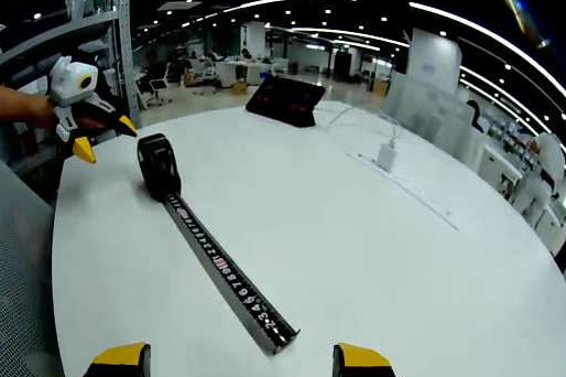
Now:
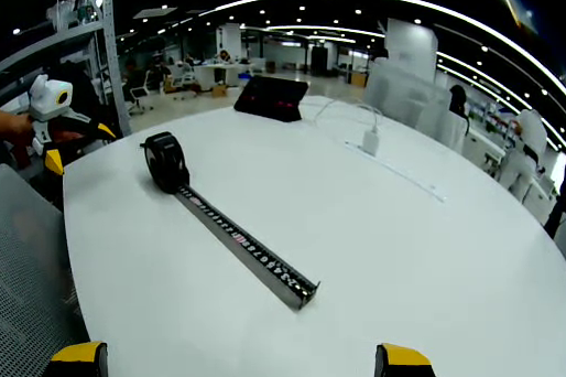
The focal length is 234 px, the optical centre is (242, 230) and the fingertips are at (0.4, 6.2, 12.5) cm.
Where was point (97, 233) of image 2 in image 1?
[80, 238]
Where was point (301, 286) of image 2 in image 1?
[279, 329]
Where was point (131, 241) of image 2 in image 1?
[110, 252]
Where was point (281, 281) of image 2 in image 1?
[257, 322]
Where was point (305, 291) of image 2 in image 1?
[283, 337]
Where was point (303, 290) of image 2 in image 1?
[281, 335]
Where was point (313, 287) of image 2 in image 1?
[293, 333]
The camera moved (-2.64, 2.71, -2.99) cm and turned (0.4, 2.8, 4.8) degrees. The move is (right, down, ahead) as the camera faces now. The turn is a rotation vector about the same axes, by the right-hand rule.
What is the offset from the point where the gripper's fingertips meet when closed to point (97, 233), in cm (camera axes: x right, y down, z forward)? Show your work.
Match in image 1: (80, 238)
Lens distortion: too large to triangulate
Estimated depth ≈ 27.8 cm
Right of the camera ≈ -20.0 cm
Down from the camera ≈ 0.4 cm
From the fingertips = (right, down, depth) − fingertips = (-20.0, 0.4, 27.8) − (0.4, 6.2, 12.5) = (-20.4, -5.8, 15.3) cm
Is that point where the fingertips would close? no
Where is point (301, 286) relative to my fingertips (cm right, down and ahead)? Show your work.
Match in image 1: (279, 329)
Lens distortion: too large to triangulate
Estimated depth ≈ 20.6 cm
Right of the camera ≈ 5.4 cm
Down from the camera ≈ 5.1 cm
From the fingertips = (right, down, depth) − fingertips = (5.4, 5.1, 20.6) − (0.4, 6.2, 12.5) = (5.0, -1.1, 8.1) cm
Is that point where the fingertips would close? no
